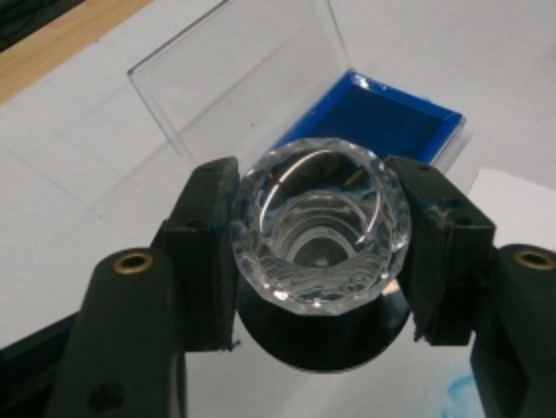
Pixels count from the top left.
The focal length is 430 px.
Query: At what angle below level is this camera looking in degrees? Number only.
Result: 55
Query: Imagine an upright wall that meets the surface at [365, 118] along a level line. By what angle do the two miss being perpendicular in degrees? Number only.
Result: 1
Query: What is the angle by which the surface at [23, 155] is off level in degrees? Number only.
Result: 0
